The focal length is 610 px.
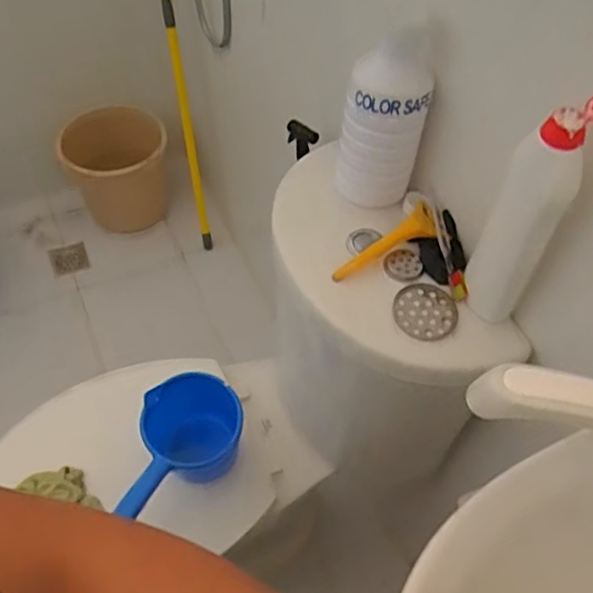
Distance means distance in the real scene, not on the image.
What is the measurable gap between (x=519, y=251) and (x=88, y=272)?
1.36 m

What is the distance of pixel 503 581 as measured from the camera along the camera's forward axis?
45.4 centimetres

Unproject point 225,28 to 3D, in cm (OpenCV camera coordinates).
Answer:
(-16.2, -60.8, 139.8)

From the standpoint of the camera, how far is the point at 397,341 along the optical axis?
673mm

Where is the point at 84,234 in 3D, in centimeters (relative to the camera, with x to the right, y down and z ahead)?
(-61.1, -17.8, 175.6)

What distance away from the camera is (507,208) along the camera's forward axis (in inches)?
23.11

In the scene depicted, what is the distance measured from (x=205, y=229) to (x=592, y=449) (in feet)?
4.69

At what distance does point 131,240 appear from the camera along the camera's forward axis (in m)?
1.78

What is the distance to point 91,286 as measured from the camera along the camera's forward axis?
168.3cm

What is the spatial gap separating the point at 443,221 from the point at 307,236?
0.21 meters

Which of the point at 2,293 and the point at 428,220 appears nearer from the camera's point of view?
the point at 428,220

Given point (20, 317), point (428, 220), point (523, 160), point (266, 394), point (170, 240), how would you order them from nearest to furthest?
point (523, 160), point (428, 220), point (266, 394), point (20, 317), point (170, 240)

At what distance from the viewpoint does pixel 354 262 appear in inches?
27.84

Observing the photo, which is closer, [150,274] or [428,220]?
[428,220]

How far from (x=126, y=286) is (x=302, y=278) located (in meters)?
0.94

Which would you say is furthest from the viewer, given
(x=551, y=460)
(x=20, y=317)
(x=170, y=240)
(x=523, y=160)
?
(x=170, y=240)

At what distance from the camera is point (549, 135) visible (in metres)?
0.50

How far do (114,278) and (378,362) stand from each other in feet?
3.88

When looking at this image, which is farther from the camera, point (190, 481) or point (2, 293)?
point (2, 293)

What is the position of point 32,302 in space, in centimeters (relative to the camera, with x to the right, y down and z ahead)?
(-70.6, 1.5, 162.5)

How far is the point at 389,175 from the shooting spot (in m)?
0.75

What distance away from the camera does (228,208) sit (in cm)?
177.5

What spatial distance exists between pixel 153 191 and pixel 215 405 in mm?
973
